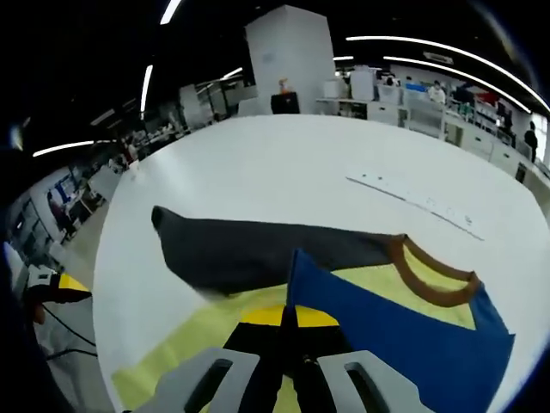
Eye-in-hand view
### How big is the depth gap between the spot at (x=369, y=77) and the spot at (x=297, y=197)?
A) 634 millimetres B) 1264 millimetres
B

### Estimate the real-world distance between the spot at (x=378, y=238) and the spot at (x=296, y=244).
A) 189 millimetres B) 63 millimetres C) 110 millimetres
C

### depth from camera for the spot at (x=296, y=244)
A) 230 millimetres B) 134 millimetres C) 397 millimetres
A

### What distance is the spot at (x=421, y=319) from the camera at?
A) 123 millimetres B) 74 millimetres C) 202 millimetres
A

